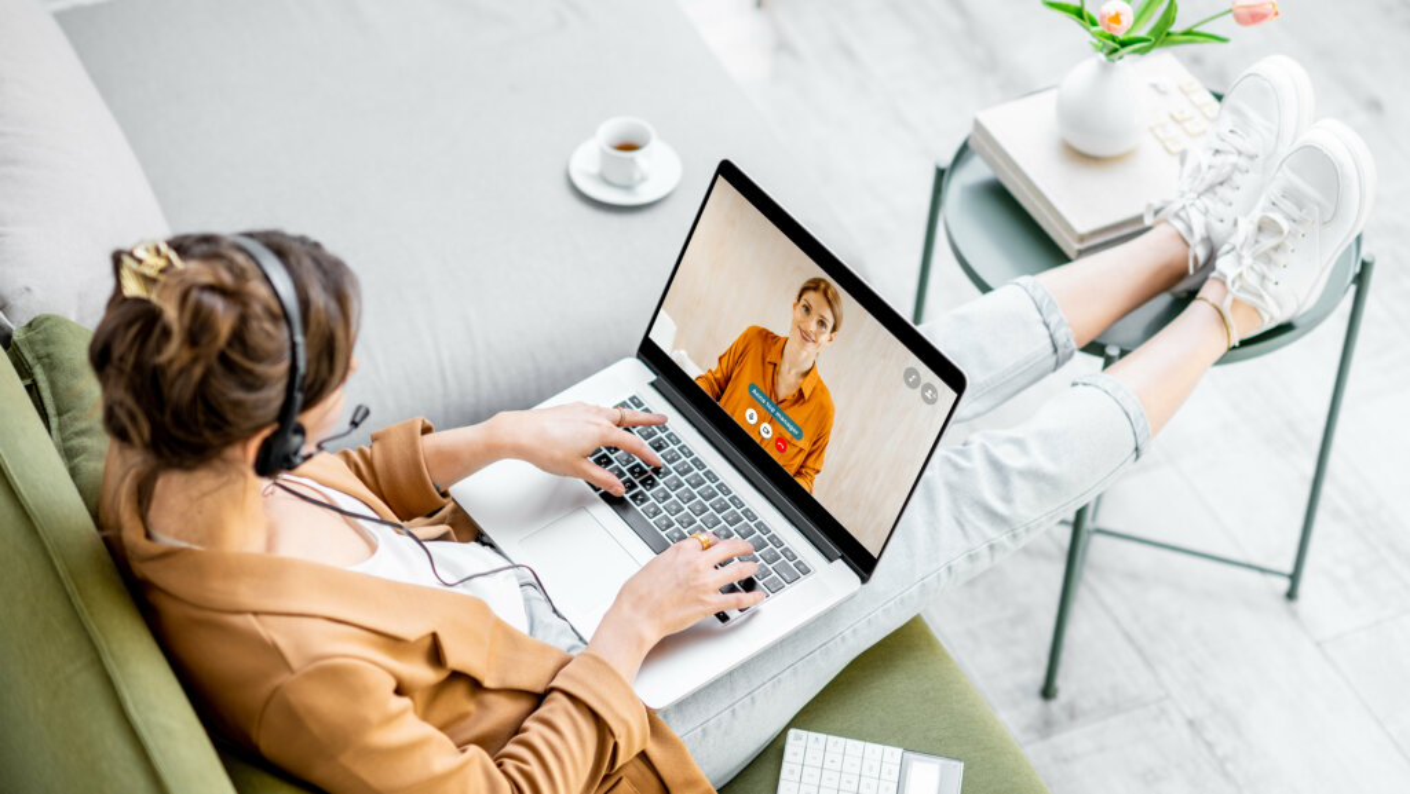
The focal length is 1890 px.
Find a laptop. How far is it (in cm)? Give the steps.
Position in the image: (738, 441)
Endpoints: (585, 635), (861, 280)
Size in pixels = sqrt((861 - 585)**2 + (635 - 280)**2) = 450 px
Physical size ~ 39.1 cm
Depth = focal length * physical size / size in pixels = 1890 * 39.1 / 450 = 164.2 cm
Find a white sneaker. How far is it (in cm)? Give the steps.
Position in the image: (1238, 157)
Endpoints: (1173, 289), (1292, 61)
Size in pixels = sqrt((1292 - 1173)**2 + (289 - 61)**2) = 257 px
Physical size ~ 25.3 cm
Depth = focal length * physical size / size in pixels = 1890 * 25.3 / 257 = 186.1 cm
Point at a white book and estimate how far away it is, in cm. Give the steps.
Position in the image: (1085, 179)
Endpoints: (1004, 185), (1216, 112)
Size in pixels = sqrt((1216 - 1004)**2 + (185 - 112)**2) = 224 px
Physical size ~ 23.0 cm
Depth = focal length * physical size / size in pixels = 1890 * 23.0 / 224 = 194.1 cm
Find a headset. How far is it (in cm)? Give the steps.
Position in the image: (295, 432)
Endpoints: (230, 237), (580, 637)
Size in pixels = sqrt((580 - 230)**2 + (637 - 237)**2) = 532 px
Physical size ~ 36.4 cm
Depth = focal length * physical size / size in pixels = 1890 * 36.4 / 532 = 129.3 cm
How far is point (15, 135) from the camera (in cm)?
177.2
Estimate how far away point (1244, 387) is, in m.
2.306
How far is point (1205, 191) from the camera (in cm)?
188.5
